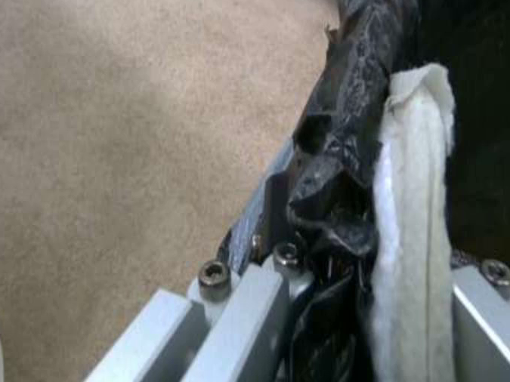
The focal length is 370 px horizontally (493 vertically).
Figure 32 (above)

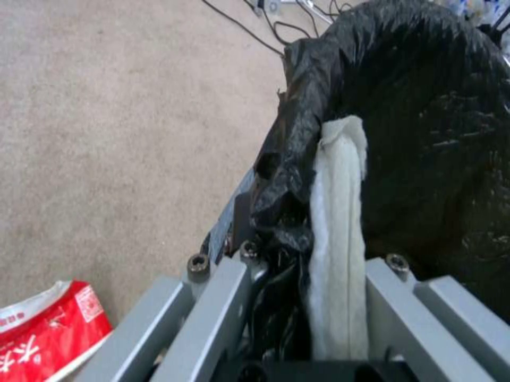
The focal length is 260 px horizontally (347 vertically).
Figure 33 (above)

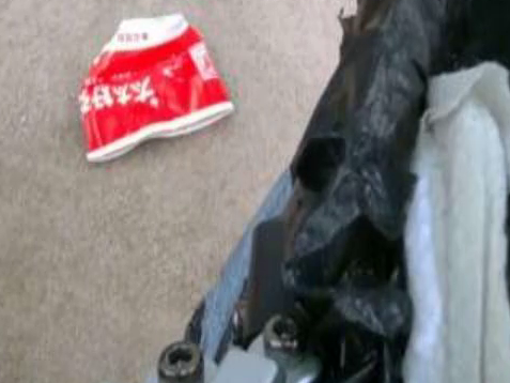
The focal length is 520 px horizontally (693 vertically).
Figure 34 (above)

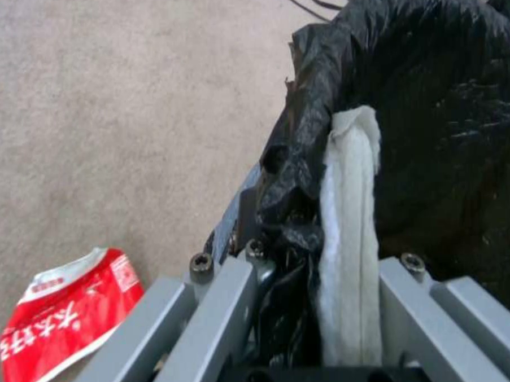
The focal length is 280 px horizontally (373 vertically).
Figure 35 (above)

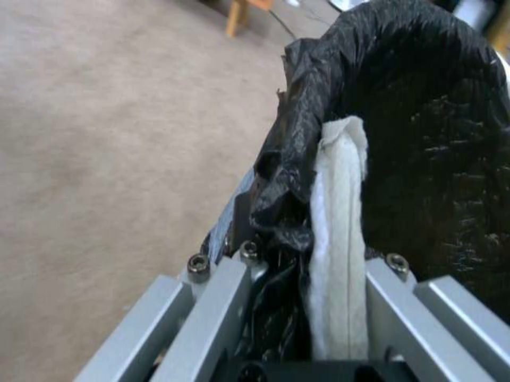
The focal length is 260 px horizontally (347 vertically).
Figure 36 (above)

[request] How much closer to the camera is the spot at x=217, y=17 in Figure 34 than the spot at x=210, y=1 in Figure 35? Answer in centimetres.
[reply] 18.2 cm.
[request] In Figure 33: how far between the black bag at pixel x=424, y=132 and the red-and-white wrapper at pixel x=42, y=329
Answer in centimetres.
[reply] About 46.1 cm.
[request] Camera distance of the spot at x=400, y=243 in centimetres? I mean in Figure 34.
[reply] About 9.2 cm.
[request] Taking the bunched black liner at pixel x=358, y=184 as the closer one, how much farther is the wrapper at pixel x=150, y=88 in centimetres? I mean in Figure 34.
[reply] About 47.2 cm.
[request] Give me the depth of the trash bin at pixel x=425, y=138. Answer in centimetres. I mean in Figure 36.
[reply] About 18.1 cm.
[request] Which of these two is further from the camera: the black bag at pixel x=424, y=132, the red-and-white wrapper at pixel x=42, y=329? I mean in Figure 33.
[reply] The red-and-white wrapper.
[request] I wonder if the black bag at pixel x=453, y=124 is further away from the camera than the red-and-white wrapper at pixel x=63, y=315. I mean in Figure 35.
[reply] No.
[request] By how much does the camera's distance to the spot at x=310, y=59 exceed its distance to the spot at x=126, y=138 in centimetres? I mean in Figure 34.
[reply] About 14.3 cm.
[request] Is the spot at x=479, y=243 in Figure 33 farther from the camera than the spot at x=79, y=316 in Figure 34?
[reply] No.
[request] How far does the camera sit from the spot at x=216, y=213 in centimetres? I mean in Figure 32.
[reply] About 62.5 cm.
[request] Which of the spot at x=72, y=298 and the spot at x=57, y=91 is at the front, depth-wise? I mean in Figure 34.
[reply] The spot at x=72, y=298.
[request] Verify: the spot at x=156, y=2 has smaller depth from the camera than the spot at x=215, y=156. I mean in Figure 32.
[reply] No.
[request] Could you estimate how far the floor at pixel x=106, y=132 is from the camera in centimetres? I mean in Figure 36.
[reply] About 61.5 cm.
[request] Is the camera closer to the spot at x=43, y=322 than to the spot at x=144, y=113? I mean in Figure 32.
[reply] Yes.
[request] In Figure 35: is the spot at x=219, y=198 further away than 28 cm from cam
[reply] Yes.
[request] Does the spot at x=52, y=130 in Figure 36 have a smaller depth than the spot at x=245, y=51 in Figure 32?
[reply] Yes.
